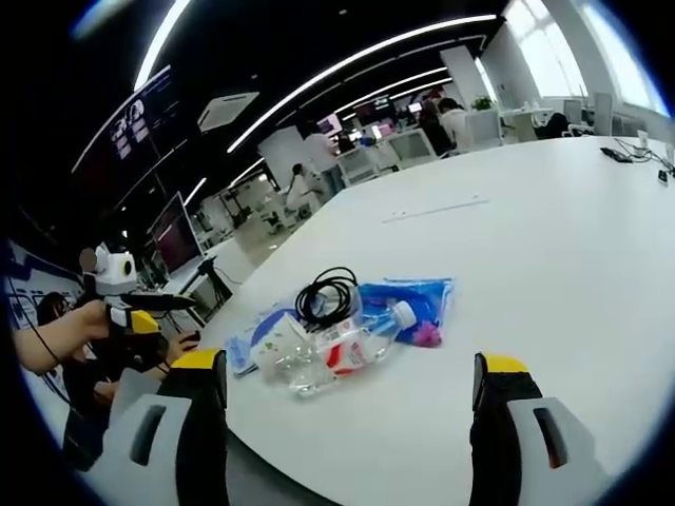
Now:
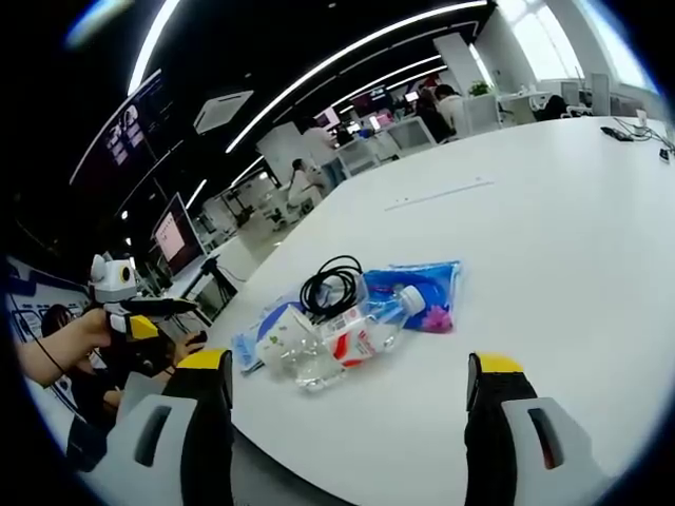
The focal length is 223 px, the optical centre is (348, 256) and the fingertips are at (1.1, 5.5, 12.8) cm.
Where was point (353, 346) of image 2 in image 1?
[346, 356]
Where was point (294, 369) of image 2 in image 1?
[288, 375]
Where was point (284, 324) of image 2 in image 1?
[279, 331]
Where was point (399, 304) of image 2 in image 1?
[391, 319]
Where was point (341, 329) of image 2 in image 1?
[335, 339]
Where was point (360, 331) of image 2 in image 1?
[353, 342]
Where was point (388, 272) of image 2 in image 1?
[382, 286]
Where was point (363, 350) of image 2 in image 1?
[355, 360]
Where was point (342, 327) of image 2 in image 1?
[336, 337]
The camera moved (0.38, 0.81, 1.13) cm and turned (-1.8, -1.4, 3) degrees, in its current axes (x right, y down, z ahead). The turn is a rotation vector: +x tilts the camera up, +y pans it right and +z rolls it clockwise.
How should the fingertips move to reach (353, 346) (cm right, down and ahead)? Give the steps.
Same point in image 1: (346, 356)
Lens distortion: small
Corrected for the turn = (346, 356) rotated by (1.8, 1.4, -3) degrees = (356, 348)
Shift in x = 356 − 353 = 3 px, too small to triangulate
Estimated depth ≈ 21.5 cm
Right of the camera ≈ 0.6 cm
Down from the camera ≈ 9.2 cm
From the fingertips = (right, down, depth) − fingertips = (0.6, 9.2, 21.5) − (1.1, 5.5, 12.8) = (-0.5, 3.7, 8.7) cm
Between the fingers? no
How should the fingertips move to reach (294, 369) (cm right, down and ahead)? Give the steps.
Same point in image 1: (288, 375)
Lens distortion: too large to triangulate
Estimated depth ≈ 24.4 cm
Right of the camera ≈ -6.6 cm
Down from the camera ≈ 13.9 cm
From the fingertips = (right, down, depth) − fingertips = (-6.6, 13.9, 24.4) − (1.1, 5.5, 12.8) = (-7.7, 8.4, 11.6) cm
Between the fingers? no
